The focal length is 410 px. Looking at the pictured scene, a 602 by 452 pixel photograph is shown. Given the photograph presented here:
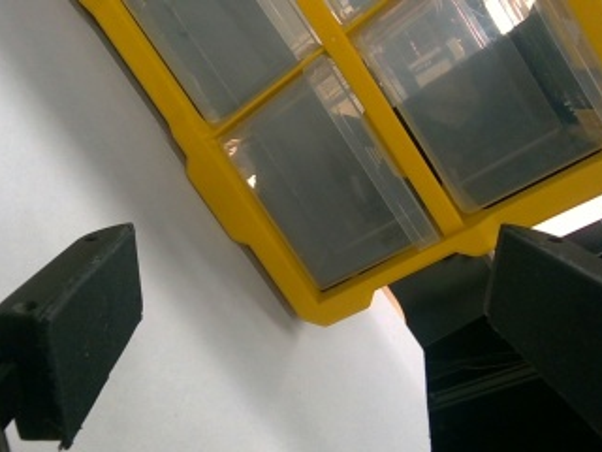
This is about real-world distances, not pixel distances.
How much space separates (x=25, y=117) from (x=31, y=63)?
1.48 inches

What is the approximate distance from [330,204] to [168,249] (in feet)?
0.31

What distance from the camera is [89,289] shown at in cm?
7.1

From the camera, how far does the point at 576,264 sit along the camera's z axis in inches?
3.02

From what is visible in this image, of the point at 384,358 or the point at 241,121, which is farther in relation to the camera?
the point at 384,358

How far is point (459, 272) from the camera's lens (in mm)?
1875

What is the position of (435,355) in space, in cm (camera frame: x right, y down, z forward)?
(54.5, 52.6, 170.3)

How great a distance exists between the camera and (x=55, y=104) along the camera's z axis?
18.5cm

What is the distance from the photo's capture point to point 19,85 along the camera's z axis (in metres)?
0.17

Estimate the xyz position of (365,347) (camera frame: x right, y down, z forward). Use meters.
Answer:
(0.054, 0.103, 0.350)

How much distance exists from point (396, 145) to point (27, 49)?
0.623 ft

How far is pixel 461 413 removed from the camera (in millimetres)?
1342

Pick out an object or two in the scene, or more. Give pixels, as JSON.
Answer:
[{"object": "clear drawers", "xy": [328, 189]}]

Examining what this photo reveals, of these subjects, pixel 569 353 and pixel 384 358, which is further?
pixel 384 358

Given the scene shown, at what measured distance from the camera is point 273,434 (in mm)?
201

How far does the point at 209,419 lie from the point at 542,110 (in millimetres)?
213

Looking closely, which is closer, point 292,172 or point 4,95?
point 4,95

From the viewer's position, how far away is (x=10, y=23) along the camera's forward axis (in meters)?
0.19
